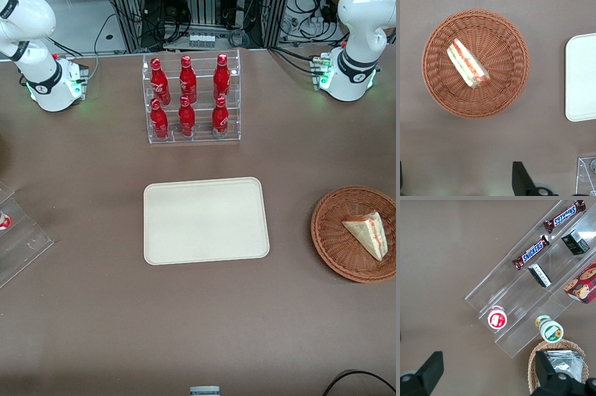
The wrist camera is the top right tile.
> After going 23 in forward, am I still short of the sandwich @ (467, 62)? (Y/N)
N
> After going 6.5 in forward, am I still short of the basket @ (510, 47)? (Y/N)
Y
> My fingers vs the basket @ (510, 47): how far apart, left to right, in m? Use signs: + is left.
-0.121
